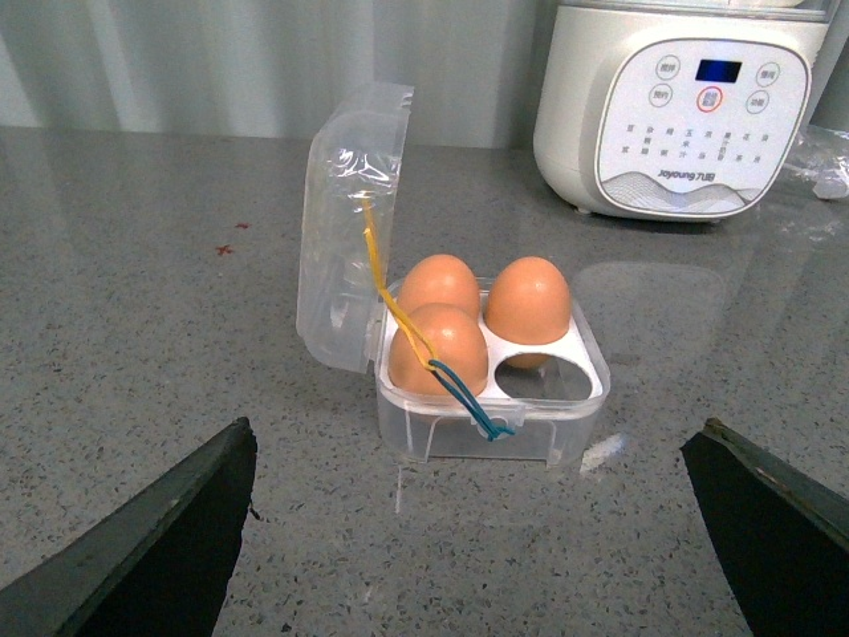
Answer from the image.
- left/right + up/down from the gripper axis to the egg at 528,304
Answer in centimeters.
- Right 4.0 cm, down 4.5 cm
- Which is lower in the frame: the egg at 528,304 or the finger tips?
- The finger tips
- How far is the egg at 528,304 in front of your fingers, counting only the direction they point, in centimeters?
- About 14.1 cm
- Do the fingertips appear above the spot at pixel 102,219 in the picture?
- No
